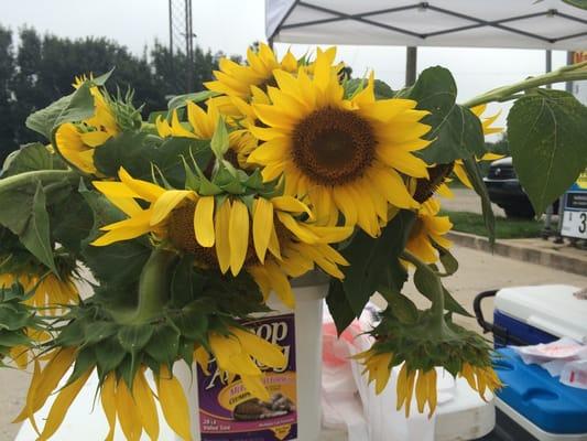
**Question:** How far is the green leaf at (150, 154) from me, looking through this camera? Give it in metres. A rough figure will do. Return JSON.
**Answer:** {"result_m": 0.91}

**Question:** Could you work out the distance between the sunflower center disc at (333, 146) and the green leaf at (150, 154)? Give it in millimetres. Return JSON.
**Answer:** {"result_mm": 185}

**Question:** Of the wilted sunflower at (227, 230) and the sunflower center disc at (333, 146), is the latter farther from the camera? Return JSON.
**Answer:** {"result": true}

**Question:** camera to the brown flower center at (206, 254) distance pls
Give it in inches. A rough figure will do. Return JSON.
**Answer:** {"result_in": 33}

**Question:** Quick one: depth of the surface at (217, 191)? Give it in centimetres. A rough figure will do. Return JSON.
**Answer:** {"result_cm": 81}

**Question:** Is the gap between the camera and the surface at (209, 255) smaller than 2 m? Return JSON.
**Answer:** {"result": true}

